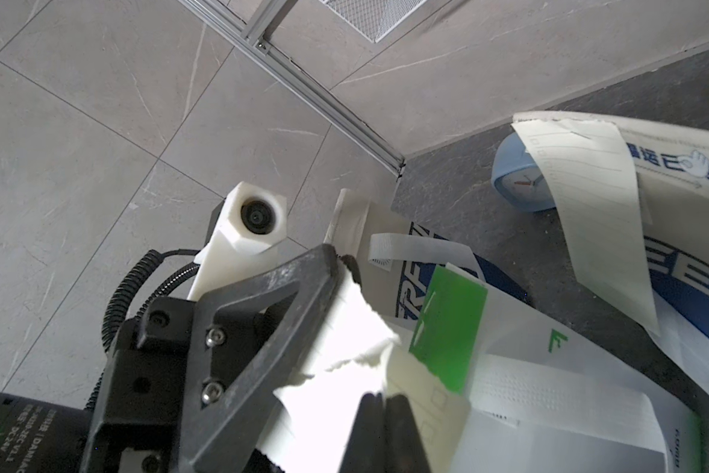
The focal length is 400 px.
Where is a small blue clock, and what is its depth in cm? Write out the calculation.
Position in the image: (518, 181)
Edges: (498, 149), (537, 211)
Size in pixels = √((537 − 498)² + (211 − 149)²) = 73 px
True size ≈ 9.7 cm
Distance = focal length × true size ÷ size in pixels = 400 × 9.7 ÷ 73 = 53.2 cm
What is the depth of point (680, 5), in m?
0.491
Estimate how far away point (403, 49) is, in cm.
71.9
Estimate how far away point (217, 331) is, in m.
0.153
